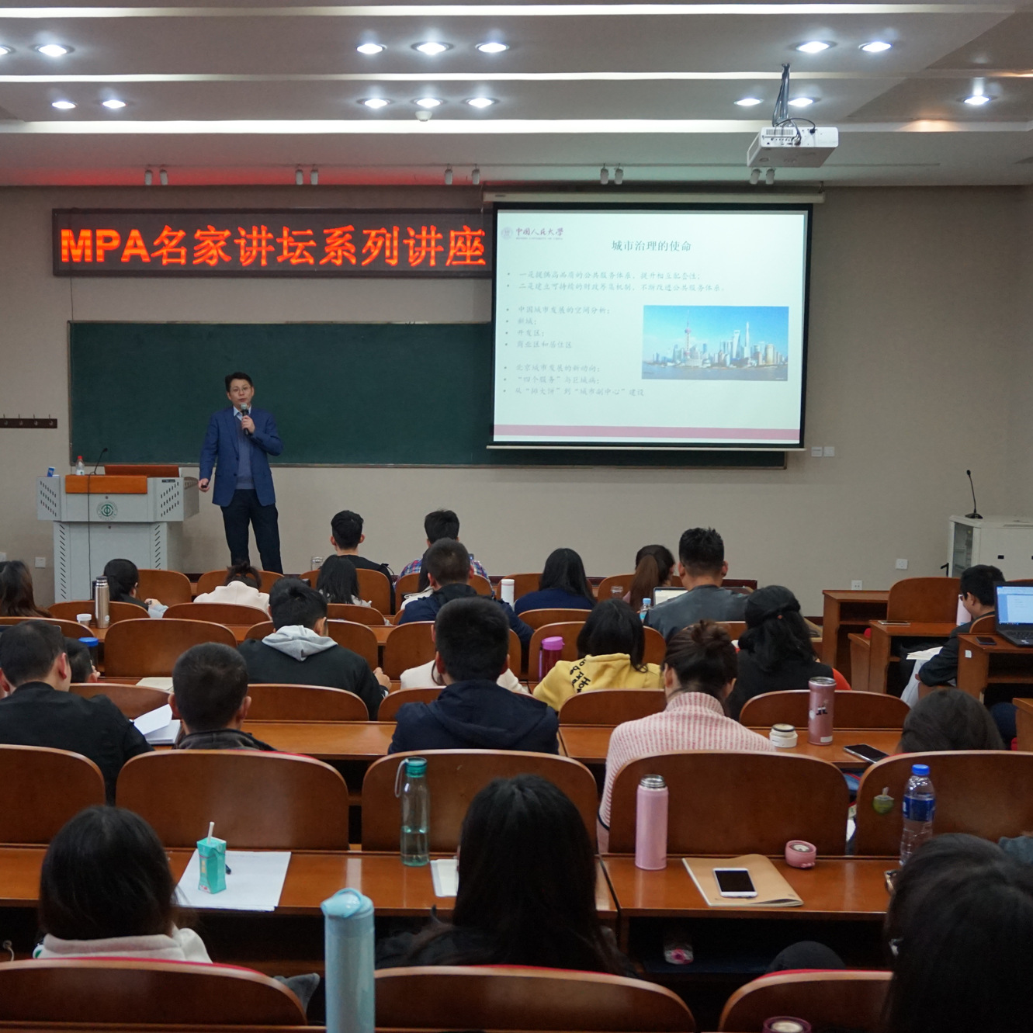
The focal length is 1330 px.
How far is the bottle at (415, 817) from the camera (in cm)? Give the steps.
Edge pixels: (410, 757), (419, 866)
Real size across the line of sight ~ 22.7 cm
Size in pixels = sqrt((419 - 410)**2 + (866 - 757)**2) = 109 px
Depth = focal length * real size / size in pixels = 1330 * 22.7 / 109 = 277.0 cm
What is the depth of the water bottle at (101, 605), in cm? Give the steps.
Edge pixels: (100, 575), (102, 628)
Real size across the line of sight ~ 23.8 cm
Size in pixels = sqrt((102 - 100)**2 + (628 - 575)**2) = 53 px
Depth = focal length * real size / size in pixels = 1330 * 23.8 / 53 = 597.2 cm
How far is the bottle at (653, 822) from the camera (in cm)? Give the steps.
Edge pixels: (653, 775), (650, 870)
Real size across the line of sight ~ 19.7 cm
Size in pixels = sqrt((653 - 650)**2 + (870 - 775)**2) = 95 px
Depth = focal length * real size / size in pixels = 1330 * 19.7 / 95 = 275.8 cm
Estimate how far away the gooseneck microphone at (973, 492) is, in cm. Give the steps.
Edge pixels: (967, 469), (977, 518)
Real size across the line of sight ~ 38.3 cm
Size in pixels = sqrt((977 - 967)**2 + (518 - 469)**2) = 50 px
Depth = focal length * real size / size in pixels = 1330 * 38.3 / 50 = 1018.8 cm
